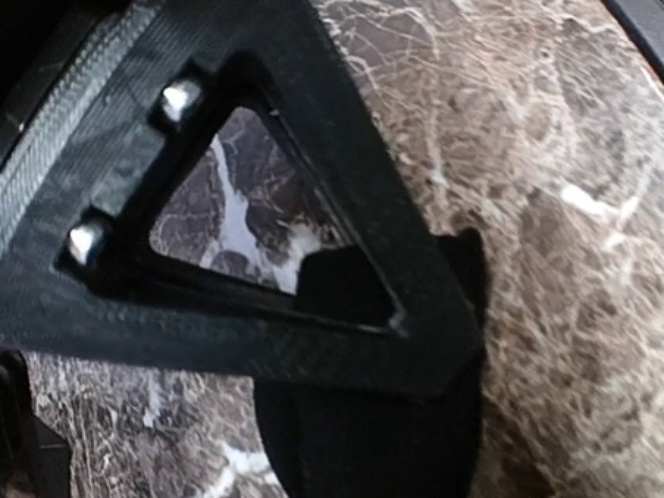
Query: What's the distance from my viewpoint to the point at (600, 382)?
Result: Roughly 0.081 metres.
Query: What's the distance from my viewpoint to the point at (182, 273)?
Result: Roughly 0.091 metres.
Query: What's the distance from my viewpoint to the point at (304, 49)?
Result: Roughly 0.061 metres.
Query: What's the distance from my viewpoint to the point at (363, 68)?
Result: Roughly 0.124 metres.
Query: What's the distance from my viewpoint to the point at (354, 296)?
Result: Roughly 0.083 metres.
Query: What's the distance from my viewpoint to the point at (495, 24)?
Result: Roughly 0.103 metres.
